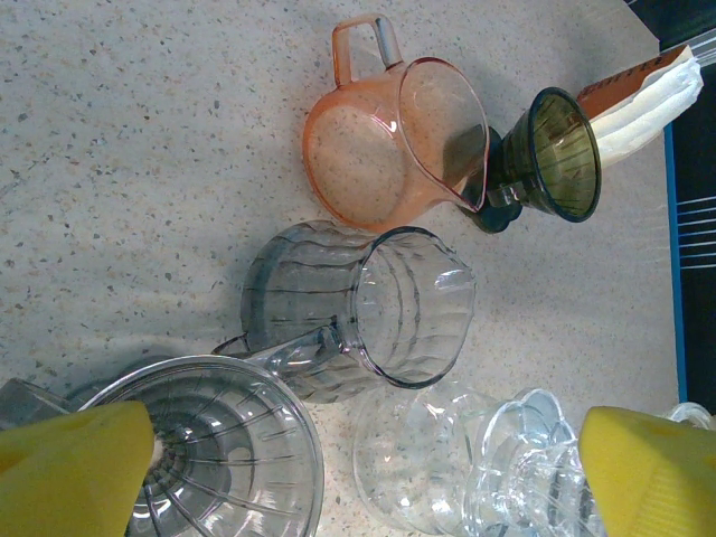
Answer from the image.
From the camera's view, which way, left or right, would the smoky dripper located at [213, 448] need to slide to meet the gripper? Right
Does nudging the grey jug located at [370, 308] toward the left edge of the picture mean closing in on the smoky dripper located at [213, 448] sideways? Yes
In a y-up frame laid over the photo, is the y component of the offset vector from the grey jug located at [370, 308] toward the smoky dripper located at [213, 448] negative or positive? Negative
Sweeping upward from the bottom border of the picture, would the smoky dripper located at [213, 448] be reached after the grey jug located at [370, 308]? No
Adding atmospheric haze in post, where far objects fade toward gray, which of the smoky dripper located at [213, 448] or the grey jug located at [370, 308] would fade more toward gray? The grey jug
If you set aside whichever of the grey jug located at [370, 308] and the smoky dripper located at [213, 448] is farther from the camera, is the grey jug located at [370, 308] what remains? No
